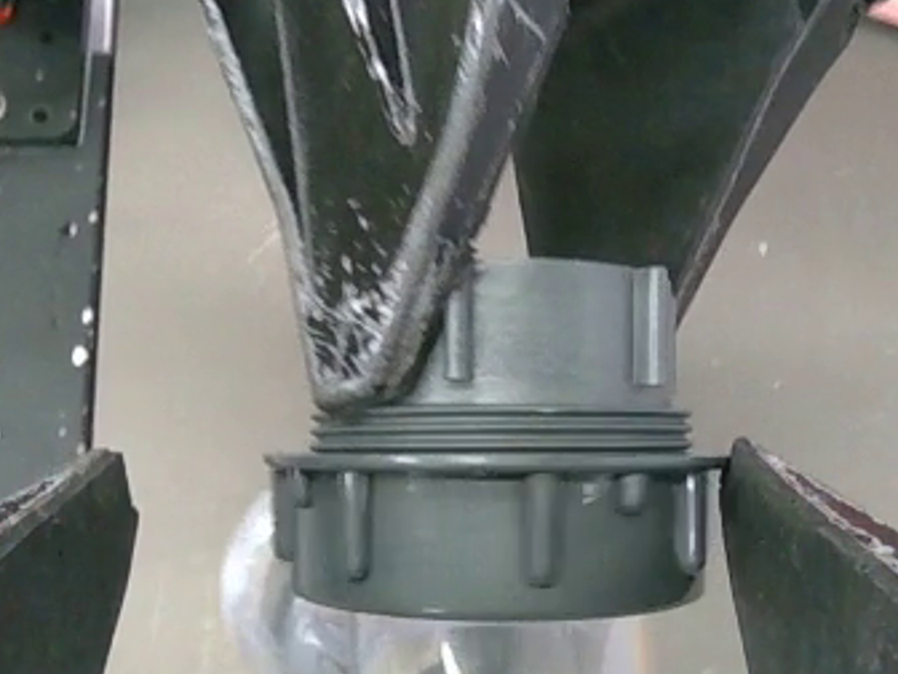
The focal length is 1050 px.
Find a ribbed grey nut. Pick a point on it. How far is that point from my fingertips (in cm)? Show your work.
Where the fingertips would meet: pixel (427, 474), depth ≈ 14.9 cm
Ribbed grey nut: pixel (535, 485), depth ≈ 12.6 cm
Ahead = object depth − fingertip depth = 12.6 − 14.9 = -2.3 cm
Right of the fingertips ≈ 1.4 cm
Down from the fingertips ≈ -0.2 cm
Straight-line distance = √(ahead² + right² + down²) = √((-2.3)² + 1.4² + (-0.2)²) = 2.7 cm
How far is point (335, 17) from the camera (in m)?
0.14
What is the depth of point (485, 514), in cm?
12.8
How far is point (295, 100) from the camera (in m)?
0.15
